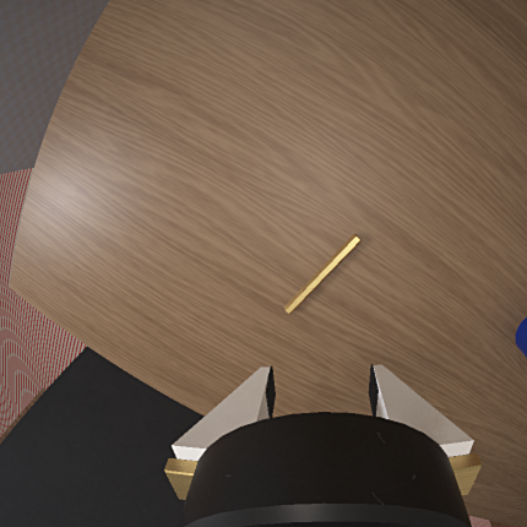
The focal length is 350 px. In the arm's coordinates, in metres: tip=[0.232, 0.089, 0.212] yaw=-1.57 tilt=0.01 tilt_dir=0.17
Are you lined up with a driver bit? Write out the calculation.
Driver bit: pixel (322, 273)
Going straight down, the gripper lands at: (320, 281)
Offset right in the picture ≈ 0.002 m
Offset up in the picture ≈ 0.006 m
Picture right, in the arm's axes = (cos(yaw), sin(yaw)) = (cos(-1.57), sin(-1.57)) = (0.001, -1.000)
Picture up, in the arm's axes = (-sin(yaw), cos(yaw)) = (1.000, 0.001)
Move = offset right · picture right + offset up · picture up = 0.002 · (0.001, -1.000) + 0.006 · (1.000, 0.001) = (0.006, -0.002) m
Target = tip + move = (0.232, 0.089) + (0.006, -0.002) = (0.238, 0.087) m
Distance to move = √(0.006² + (-0.002)²) = 0.006 m
Lined up (within 0.02 m)? 0.006 < 0.02, so yes
